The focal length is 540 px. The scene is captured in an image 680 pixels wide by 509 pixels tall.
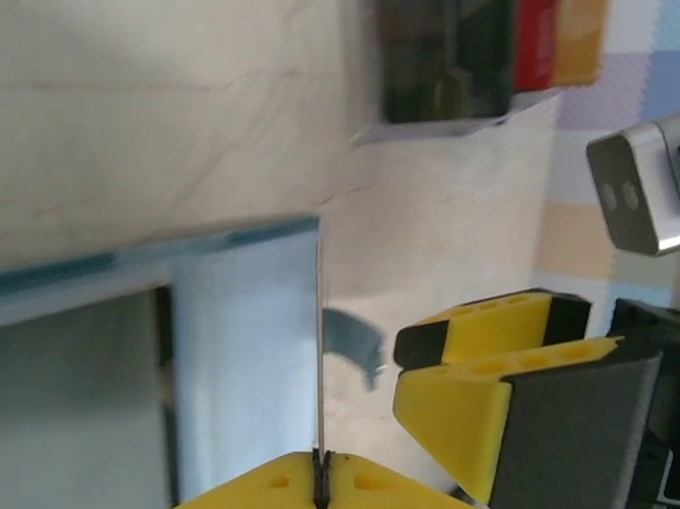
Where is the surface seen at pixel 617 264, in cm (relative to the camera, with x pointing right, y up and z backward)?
(33.0, -1.3, -64.5)

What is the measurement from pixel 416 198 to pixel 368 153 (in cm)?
6.4

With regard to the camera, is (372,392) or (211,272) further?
(372,392)

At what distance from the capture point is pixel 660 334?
0.146 meters

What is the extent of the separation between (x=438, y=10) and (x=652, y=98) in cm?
52.4

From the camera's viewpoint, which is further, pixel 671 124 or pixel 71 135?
pixel 671 124

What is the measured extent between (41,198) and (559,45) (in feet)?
0.789

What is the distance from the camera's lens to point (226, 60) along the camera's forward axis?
16.8 cm

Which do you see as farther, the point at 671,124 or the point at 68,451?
the point at 671,124

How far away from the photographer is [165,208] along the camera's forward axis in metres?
0.155

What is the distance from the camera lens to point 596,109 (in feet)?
2.146

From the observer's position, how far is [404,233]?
30.0cm

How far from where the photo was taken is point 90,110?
131 millimetres

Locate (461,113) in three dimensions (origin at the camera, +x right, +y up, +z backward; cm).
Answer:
(5.0, 5.8, -22.7)

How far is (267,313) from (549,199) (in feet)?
1.890

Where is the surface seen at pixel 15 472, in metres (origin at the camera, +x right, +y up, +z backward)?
(-0.073, -0.049, -0.115)

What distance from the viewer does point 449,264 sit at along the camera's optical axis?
0.370m

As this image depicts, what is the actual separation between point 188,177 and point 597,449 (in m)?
0.135

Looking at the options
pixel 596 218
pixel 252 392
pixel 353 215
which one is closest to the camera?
pixel 252 392

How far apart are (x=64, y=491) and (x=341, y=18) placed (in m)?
0.191

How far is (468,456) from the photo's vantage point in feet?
0.467

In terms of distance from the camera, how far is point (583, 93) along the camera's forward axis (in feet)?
2.168

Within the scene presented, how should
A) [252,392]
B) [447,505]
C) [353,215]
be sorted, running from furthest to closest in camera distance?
[353,215]
[252,392]
[447,505]
